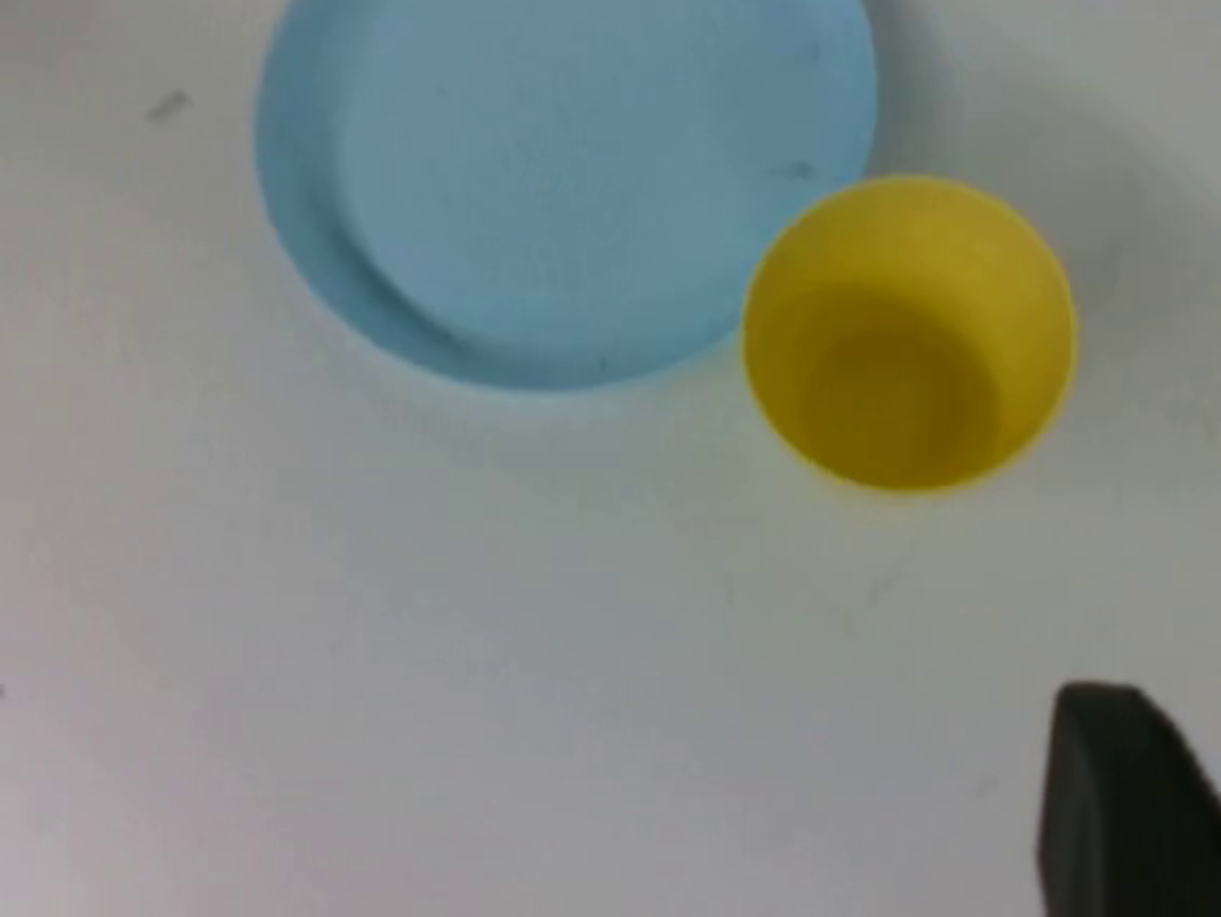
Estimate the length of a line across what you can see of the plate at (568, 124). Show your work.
Physical size ≈ 18.8 cm
Edge pixels: (255, 135), (872, 135)
Apparent size = 872 - 255 = 617 px
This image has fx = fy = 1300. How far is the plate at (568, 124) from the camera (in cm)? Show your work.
Distance from the camera = focal length * physical size / apparent size = 1300 * 18.8 / 617 = 39.6 cm
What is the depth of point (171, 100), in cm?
42.6
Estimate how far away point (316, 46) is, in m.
0.41
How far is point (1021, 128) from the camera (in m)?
0.40
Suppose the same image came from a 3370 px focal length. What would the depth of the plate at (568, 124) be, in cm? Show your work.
Distance from the camera = focal length * physical size / apparent size = 3370 * 18.8 / 617 = 102.7 cm
